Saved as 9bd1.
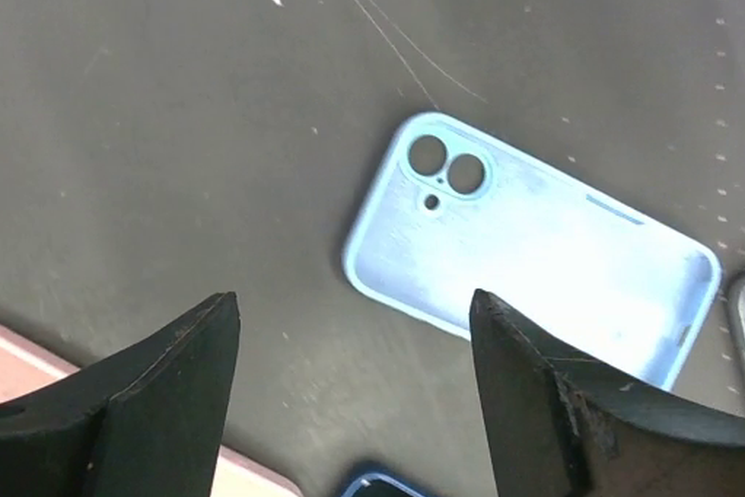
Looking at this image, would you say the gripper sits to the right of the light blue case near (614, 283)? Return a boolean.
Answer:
False
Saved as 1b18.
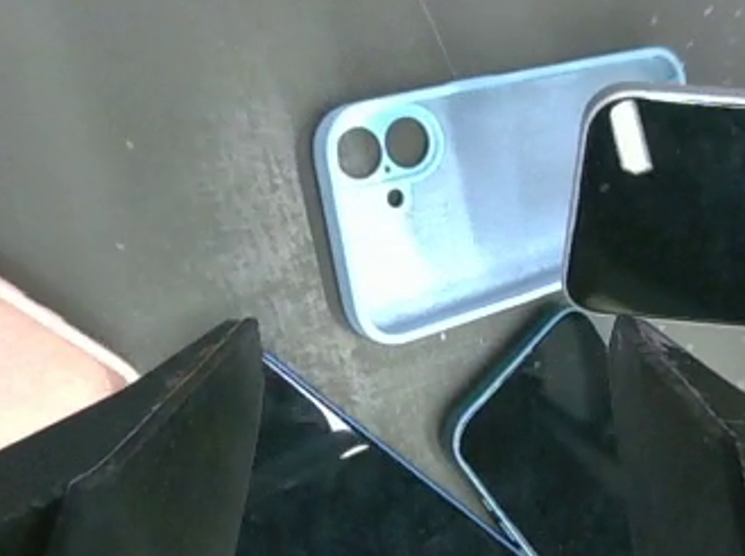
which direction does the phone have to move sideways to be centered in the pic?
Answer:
Left
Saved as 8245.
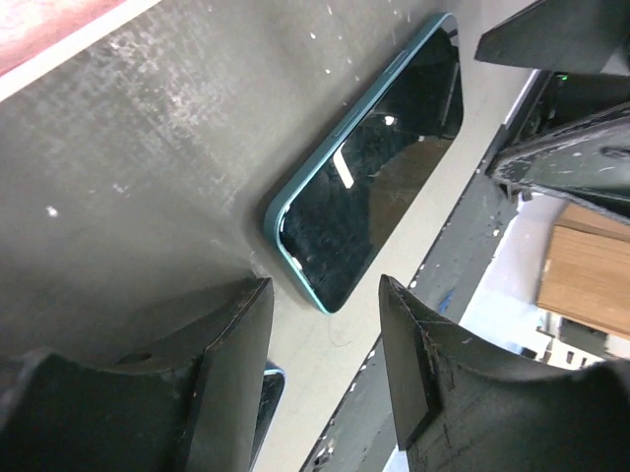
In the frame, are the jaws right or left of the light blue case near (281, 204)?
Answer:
Right
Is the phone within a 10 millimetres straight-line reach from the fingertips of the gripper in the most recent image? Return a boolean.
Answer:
False
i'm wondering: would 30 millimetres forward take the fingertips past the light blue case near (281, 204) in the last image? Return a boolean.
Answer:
True
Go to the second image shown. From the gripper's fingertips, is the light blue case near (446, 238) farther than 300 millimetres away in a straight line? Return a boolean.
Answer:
False
